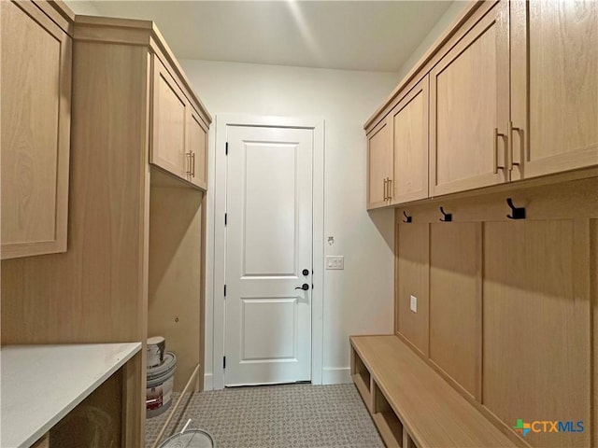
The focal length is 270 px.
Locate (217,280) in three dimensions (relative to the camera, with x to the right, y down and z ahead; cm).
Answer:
(-72, 50, 240)

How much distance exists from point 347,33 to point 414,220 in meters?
1.54

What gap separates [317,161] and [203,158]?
1.00 m

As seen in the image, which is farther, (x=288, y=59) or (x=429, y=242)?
(x=288, y=59)

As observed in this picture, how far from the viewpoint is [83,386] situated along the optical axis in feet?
3.09

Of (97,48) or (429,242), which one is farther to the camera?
(429,242)

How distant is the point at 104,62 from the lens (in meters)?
1.23

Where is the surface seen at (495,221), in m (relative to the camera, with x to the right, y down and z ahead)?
(0.99, -0.01, 1.38)

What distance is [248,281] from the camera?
245cm

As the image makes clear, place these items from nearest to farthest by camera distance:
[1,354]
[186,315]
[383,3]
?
[1,354] < [383,3] < [186,315]

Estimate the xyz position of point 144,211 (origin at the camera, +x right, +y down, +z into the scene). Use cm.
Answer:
(-72, -6, 127)

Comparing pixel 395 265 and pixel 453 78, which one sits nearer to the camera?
pixel 453 78

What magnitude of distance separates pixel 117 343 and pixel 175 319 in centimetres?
113

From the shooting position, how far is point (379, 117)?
7.34 ft

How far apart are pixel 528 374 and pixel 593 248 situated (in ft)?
2.03

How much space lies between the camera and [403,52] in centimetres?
230

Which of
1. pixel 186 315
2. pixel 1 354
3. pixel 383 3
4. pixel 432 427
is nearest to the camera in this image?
pixel 1 354

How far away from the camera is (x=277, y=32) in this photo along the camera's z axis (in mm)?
2062

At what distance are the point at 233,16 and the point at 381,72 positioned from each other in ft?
4.68

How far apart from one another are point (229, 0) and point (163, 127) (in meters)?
1.04

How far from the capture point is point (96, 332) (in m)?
1.24

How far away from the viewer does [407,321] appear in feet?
7.66

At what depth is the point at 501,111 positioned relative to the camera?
3.30ft
